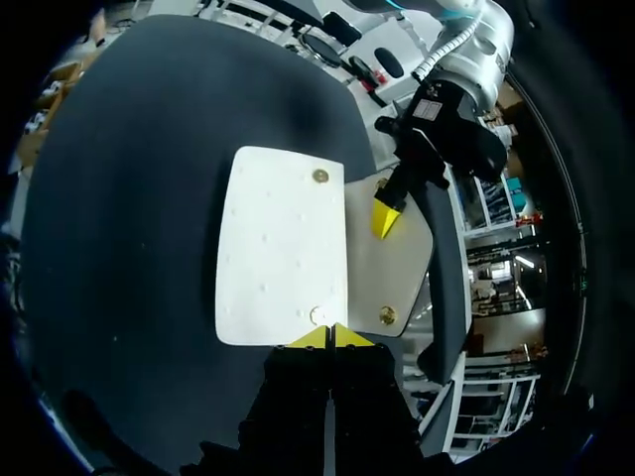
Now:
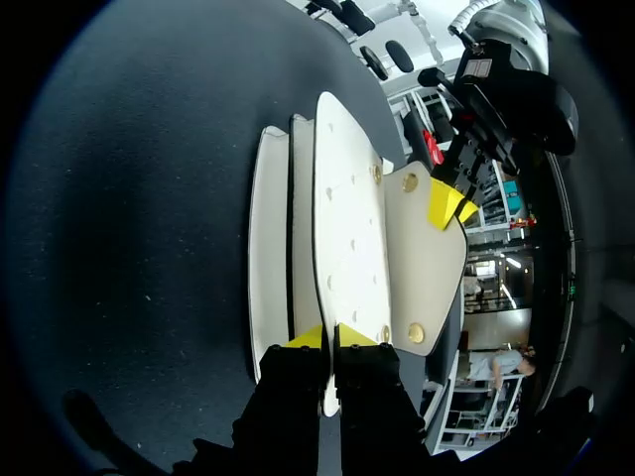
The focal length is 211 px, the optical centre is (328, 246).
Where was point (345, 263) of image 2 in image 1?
[244, 227]
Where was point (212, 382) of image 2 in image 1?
[169, 301]
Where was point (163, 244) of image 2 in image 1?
[153, 220]
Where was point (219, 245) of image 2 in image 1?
[183, 222]
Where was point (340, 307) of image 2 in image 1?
[237, 253]
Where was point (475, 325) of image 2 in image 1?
[490, 328]
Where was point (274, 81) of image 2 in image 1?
[228, 116]
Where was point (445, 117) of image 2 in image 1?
hidden
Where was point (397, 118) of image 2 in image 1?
hidden
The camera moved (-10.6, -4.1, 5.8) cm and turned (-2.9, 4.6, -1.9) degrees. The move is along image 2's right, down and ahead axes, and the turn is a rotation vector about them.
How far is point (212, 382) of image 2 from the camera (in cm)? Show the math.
Match in image 1: (169, 301)
Lens distortion: too large to triangulate
Depth ≈ 9.4 cm
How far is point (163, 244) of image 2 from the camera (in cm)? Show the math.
Match in image 1: (153, 220)
Lens distortion: too large to triangulate
Depth ≈ 8.8 cm
